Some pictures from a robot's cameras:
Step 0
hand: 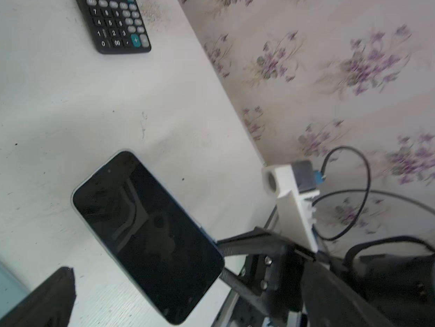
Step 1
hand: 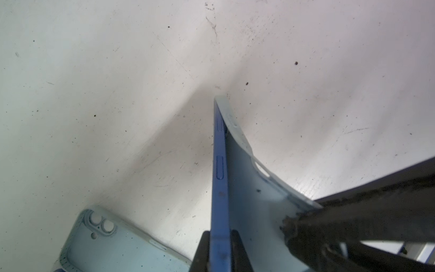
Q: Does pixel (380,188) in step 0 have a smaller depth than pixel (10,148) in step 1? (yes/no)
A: no
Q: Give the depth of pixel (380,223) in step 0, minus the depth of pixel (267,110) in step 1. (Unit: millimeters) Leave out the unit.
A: 476
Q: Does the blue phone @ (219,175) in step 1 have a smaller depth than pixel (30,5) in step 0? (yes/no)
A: yes
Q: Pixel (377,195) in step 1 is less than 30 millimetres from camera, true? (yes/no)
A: no
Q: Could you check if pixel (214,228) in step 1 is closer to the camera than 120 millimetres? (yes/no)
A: yes
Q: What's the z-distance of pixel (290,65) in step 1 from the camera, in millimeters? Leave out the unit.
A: 222
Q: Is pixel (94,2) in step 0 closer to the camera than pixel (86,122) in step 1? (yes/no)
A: no
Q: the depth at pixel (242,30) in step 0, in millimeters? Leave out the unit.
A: 623
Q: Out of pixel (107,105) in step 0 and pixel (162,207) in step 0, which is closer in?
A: pixel (162,207) in step 0
